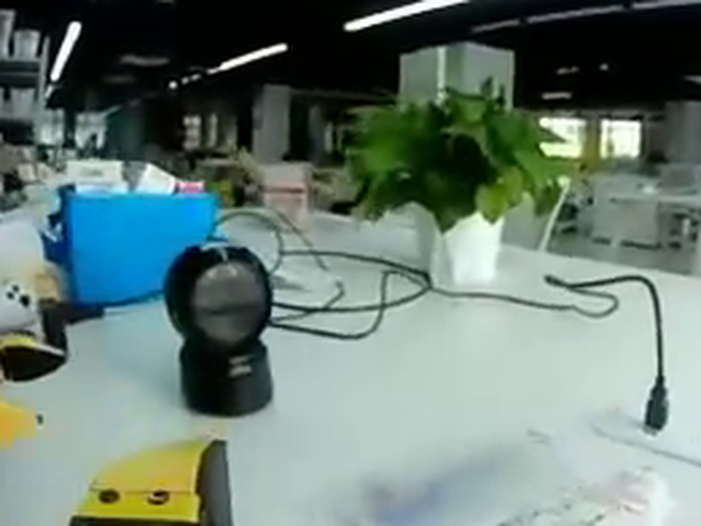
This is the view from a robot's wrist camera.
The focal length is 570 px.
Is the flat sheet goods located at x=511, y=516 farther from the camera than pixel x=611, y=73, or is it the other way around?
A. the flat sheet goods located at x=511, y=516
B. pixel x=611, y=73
B. pixel x=611, y=73
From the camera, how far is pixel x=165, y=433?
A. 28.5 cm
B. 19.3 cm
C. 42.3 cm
C. 42.3 cm
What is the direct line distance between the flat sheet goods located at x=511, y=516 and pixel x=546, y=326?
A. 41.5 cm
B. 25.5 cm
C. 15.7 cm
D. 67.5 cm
A. 41.5 cm
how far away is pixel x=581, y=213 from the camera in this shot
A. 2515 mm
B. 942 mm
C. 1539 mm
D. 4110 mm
D. 4110 mm
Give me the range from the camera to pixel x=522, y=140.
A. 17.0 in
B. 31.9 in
B. 31.9 in
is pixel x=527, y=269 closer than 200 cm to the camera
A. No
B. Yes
B. Yes
